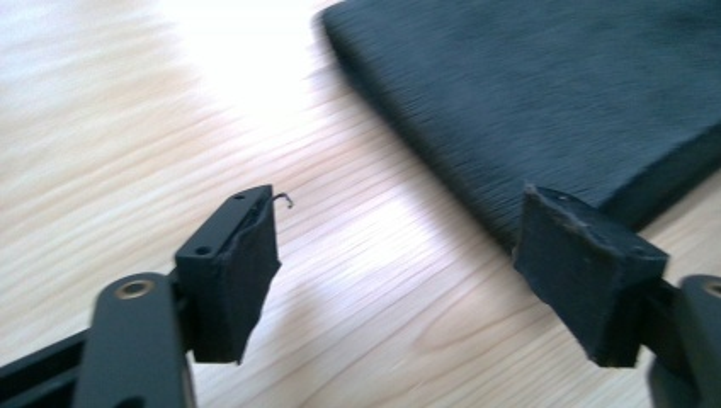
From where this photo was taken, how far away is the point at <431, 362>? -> about 11.3cm
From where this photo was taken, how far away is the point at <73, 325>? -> about 11.7cm
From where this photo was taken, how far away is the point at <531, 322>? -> about 12.0cm
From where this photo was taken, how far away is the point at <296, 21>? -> about 20.4cm
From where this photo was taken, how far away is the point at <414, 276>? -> about 12.8cm
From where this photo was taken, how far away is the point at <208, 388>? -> about 10.9cm
